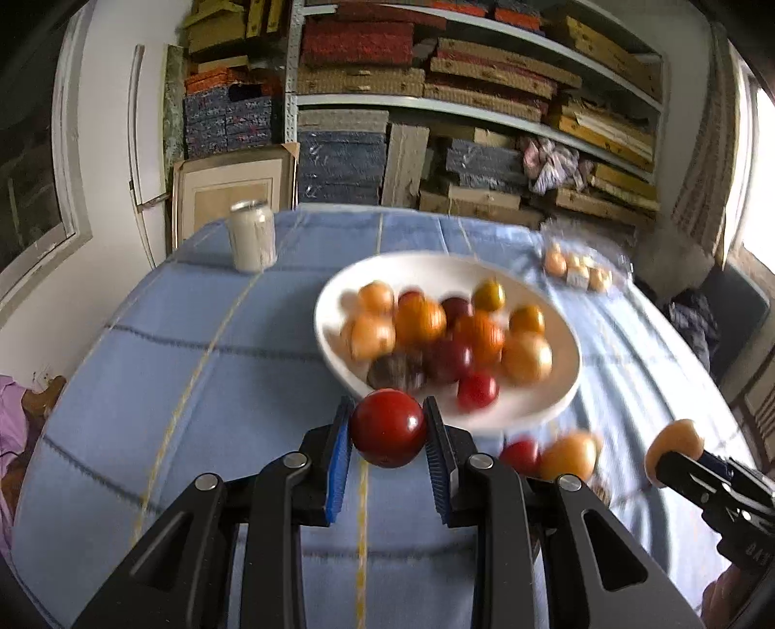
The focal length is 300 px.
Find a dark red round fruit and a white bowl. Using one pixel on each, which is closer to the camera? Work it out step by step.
Dark red round fruit: at (388, 428), depth ~ 10.0 cm
White bowl: at (442, 276), depth ~ 36.1 cm
Comparison: 10.0 < 36.1
Closer: dark red round fruit
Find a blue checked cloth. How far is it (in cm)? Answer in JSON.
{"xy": [206, 374], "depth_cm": 23.0}
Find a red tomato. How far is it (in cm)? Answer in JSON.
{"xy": [523, 455], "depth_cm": 17.1}
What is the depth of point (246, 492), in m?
0.070
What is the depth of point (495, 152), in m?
1.097
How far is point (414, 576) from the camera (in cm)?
13.0
